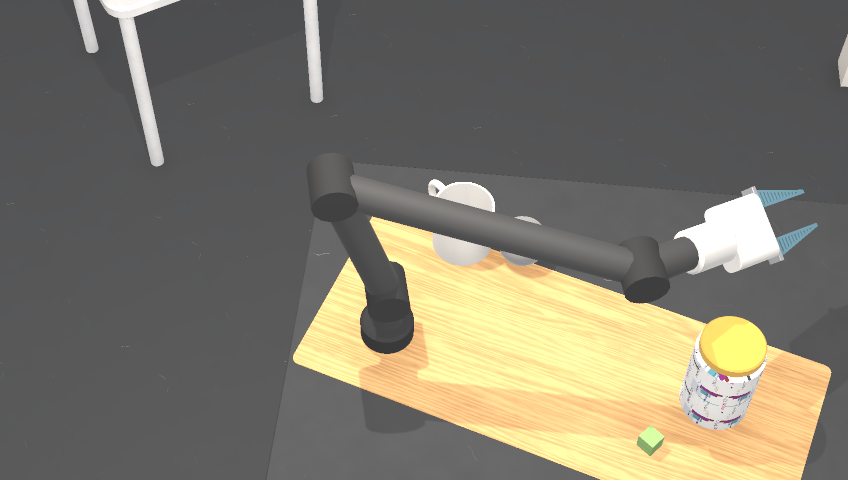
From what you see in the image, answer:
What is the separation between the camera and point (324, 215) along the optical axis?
5.014 feet

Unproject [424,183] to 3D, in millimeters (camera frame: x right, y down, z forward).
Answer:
(1, -80, 1943)

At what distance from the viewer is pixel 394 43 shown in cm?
315.3

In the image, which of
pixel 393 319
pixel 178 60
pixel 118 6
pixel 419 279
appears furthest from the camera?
pixel 178 60

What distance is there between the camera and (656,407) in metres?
1.731

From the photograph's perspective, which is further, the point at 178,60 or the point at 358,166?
the point at 178,60

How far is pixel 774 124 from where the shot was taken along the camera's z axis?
3.021m

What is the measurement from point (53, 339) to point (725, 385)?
1.495 m

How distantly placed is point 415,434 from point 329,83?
1507mm

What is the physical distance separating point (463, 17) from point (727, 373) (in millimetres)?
1755

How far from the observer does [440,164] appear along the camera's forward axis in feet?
9.644

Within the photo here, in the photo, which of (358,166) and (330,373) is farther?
(358,166)

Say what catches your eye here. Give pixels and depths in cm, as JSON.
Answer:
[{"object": "jar", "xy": [723, 372], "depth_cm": 160.9}]

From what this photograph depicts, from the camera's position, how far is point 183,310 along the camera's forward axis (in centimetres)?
270.7

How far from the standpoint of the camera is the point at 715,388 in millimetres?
1635

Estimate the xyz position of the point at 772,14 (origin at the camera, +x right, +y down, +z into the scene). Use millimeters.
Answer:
(818, -529, 3227)

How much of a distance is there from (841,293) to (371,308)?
641 millimetres

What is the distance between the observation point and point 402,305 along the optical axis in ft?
5.558
